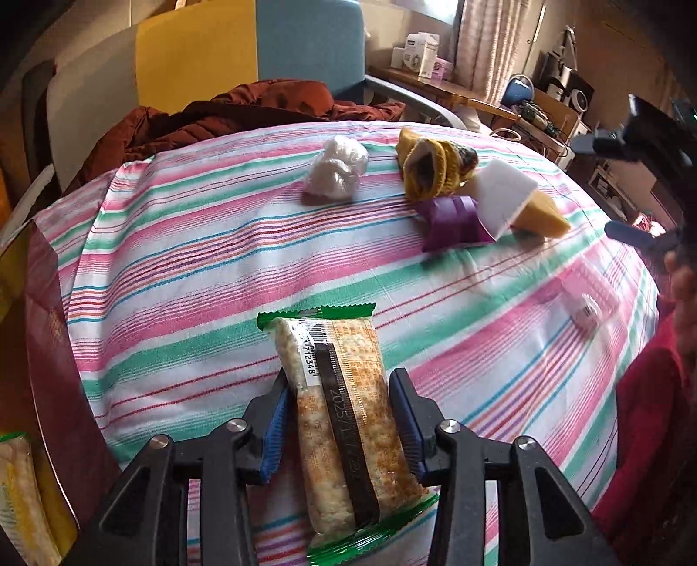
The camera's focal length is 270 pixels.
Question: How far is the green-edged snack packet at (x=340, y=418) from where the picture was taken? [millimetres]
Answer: Around 94 mm.

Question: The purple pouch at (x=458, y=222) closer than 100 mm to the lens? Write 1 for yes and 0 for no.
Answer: 0

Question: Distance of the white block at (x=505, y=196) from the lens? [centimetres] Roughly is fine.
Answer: 20 cm, roughly.

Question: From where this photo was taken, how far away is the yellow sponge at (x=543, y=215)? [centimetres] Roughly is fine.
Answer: Estimated at 21 cm.

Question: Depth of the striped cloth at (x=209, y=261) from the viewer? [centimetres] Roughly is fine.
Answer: Maybe 16 cm.

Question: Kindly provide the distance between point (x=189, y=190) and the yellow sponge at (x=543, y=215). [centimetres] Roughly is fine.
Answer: Close to 35 cm.

